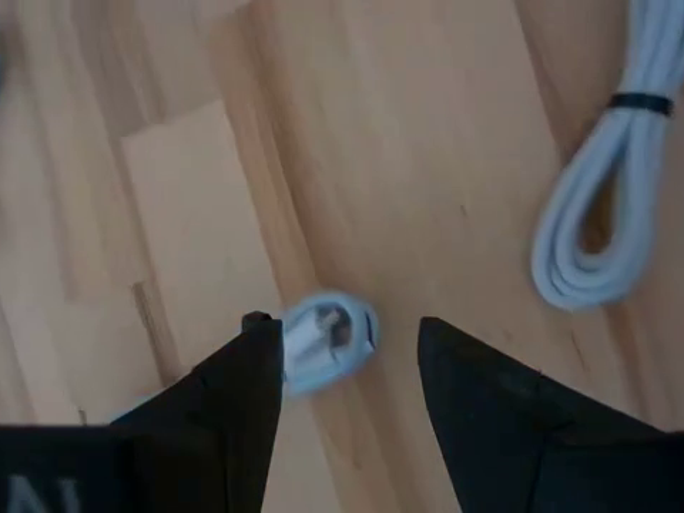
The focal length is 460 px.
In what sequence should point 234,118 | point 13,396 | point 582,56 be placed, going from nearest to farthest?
point 582,56 → point 234,118 → point 13,396

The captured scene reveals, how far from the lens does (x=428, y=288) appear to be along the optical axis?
149mm

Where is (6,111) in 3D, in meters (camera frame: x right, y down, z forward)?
(-0.132, -0.057, 0.173)

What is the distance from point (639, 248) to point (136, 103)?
0.169 meters

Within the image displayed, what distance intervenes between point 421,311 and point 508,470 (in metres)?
0.081

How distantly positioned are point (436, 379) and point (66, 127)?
6.37 inches

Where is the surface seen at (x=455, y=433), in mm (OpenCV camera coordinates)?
(21, 33, 87)

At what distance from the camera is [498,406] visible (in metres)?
0.072

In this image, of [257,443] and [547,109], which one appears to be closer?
[257,443]

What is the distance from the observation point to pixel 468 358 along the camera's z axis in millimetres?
83

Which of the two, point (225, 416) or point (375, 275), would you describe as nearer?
point (225, 416)

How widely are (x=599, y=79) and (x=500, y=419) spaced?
0.365 ft

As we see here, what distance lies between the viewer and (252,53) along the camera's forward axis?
15.4cm

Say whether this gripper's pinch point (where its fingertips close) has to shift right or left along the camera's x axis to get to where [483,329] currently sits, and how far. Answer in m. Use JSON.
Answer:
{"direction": "right", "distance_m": 0.040}

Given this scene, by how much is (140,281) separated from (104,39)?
0.089m

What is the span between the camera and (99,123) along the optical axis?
0.544 feet

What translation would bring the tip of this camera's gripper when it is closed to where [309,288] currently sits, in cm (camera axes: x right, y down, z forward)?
(-1.5, -0.9, 4.6)

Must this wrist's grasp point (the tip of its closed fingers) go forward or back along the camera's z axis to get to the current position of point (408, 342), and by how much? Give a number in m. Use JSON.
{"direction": "forward", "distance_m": 0.041}

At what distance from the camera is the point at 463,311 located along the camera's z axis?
14.7 cm

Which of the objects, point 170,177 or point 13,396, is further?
point 13,396

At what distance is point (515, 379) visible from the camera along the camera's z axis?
0.244ft

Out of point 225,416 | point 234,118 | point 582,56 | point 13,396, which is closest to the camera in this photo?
point 225,416

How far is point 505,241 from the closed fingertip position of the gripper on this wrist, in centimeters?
6.2

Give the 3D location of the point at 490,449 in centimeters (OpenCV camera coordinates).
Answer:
(2.4, 3.1, 7.5)

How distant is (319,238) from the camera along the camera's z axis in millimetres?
154

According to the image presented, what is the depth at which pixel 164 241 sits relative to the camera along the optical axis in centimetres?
16.4

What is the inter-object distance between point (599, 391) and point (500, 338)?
0.106 ft
